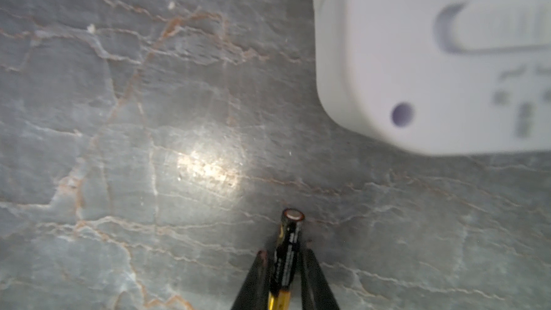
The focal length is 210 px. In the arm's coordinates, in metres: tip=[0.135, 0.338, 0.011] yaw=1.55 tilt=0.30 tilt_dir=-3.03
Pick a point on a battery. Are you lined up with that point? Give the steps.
Battery: at (286, 262)
Where the gripper would land: (284, 263)
Offset right in the picture ≈ 0.002 m
Offset up in the picture ≈ 0.005 m
Picture right, in the arm's axes = (cos(yaw), sin(yaw)) = (cos(1.55), sin(1.55)) = (0.021, 1.000)
Picture up, in the arm's axes = (-sin(yaw), cos(yaw)) = (-1.000, 0.021)
Move = offset right × picture right + offset up × picture up = 0.002 × (0.021, 1.000) + 0.005 × (-1.000, 0.021) = (-0.005, 0.002) m
New position = tip + move = (0.135, 0.338) + (-0.005, 0.002) = (0.130, 0.340) m
Distance to move = √((-0.005)² + 0.002²) = 0.005 m
Lined up (within 0.02 m)? 0.005 < 0.02, so yes
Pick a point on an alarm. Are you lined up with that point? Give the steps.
Alarm: at (451, 70)
Where the gripper would land: (284, 263)
Offset right in the picture ≈ 0.032 m
Offset up in the picture ≈ 0.072 m
Picture right, in the arm's axes = (cos(yaw), sin(yaw)) = (cos(1.55), sin(1.55)) = (0.021, 1.000)
Picture up, in the arm's axes = (-sin(yaw), cos(yaw)) = (-1.000, 0.021)
Move = offset right × picture right + offset up × picture up = 0.032 × (0.021, 1.000) + 0.072 × (-1.000, 0.021) = (-0.071, 0.034) m
New position = tip + move = (0.135, 0.338) + (-0.071, 0.034) = (0.064, 0.372) m
Distance to move = √((-0.071)² + 0.034²) = 0.079 m
Lined up (within 0.02 m)? 0.079 ≥ 0.02, so no
